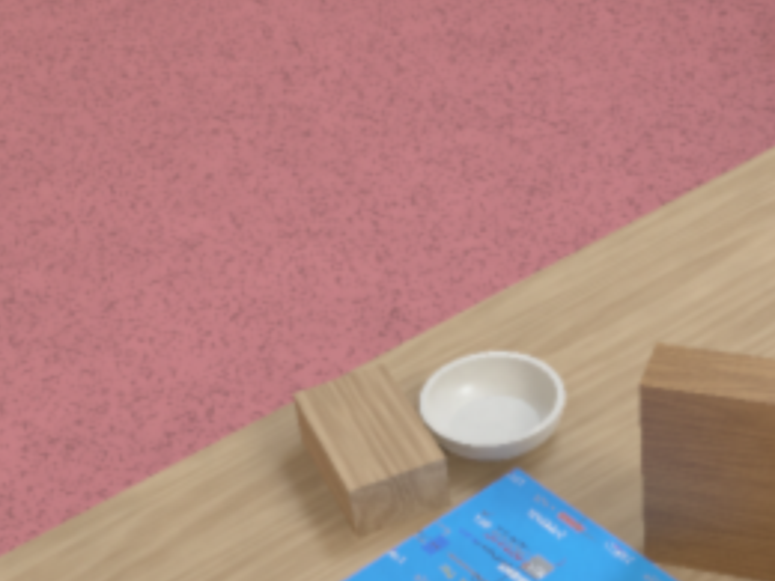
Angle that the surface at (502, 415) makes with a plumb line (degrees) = 90
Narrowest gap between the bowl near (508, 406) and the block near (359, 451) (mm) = 6
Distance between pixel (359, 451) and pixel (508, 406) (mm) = 114
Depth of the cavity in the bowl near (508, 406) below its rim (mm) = 21
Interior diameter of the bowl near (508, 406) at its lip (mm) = 77
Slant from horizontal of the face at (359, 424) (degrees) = 0
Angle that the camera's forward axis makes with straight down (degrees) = 54
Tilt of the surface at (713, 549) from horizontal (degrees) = 90
